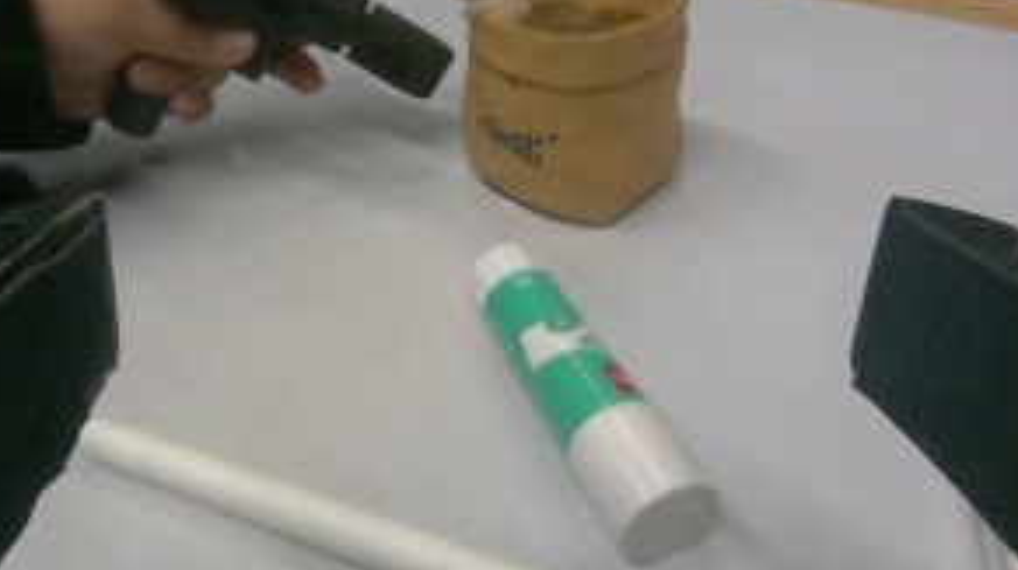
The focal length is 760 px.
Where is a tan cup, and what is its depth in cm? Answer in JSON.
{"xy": [571, 124], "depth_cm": 25.8}
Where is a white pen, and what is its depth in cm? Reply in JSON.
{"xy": [414, 557], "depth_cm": 17.3}
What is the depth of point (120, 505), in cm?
21.0
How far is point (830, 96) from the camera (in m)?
0.33
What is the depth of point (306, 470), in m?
0.21
